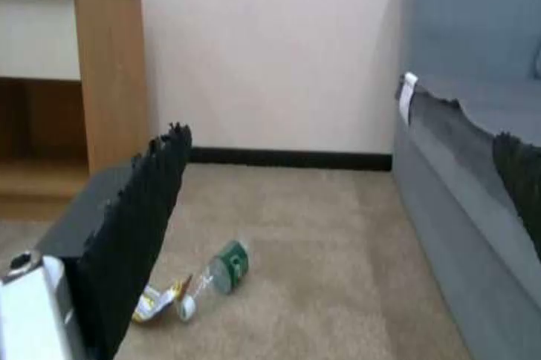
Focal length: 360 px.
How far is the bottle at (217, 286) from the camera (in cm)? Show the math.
Physical size ≈ 6.1 cm
Opposite edges: (201, 273), (227, 294)
Size in pixels = √((227 − 201)² + (294 − 273)²) = 33 px
Depth = focal length × physical size / size in pixels = 360 × 6.1 / 33 = 66.5 cm
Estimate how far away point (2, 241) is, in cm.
83.5
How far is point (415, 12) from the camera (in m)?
1.043
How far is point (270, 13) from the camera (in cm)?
120.4
